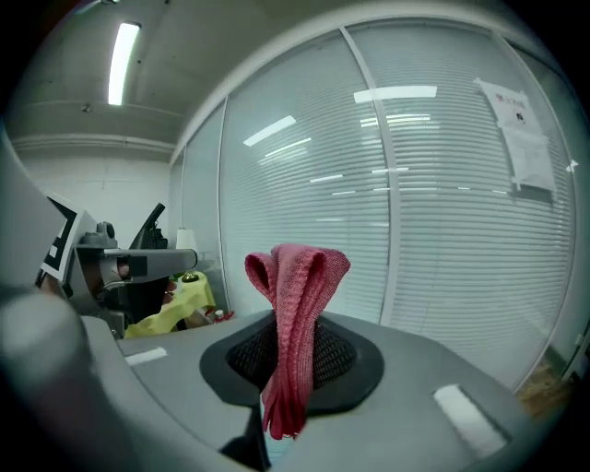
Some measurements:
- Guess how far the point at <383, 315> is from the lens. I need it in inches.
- The camera is 19.7 inches from the point at <383, 315>.
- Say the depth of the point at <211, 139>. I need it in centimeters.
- 110.7 centimeters.
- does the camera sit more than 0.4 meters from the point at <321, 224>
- Yes
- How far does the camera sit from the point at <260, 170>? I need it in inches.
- 30.7 inches or so.
